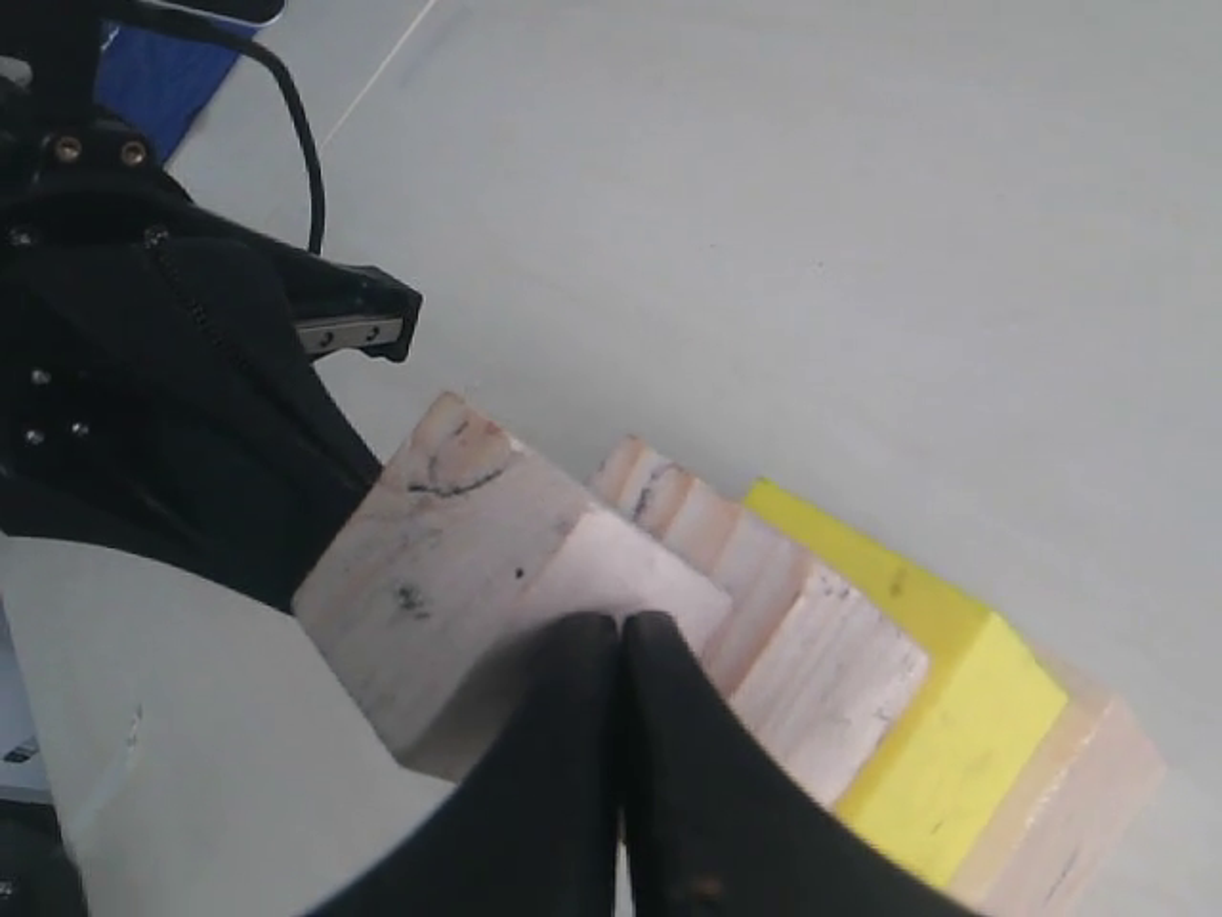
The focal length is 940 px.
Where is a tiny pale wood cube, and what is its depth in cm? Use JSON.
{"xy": [472, 545], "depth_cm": 12.2}
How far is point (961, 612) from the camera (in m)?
0.17
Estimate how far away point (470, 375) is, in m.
0.52
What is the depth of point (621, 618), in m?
0.12
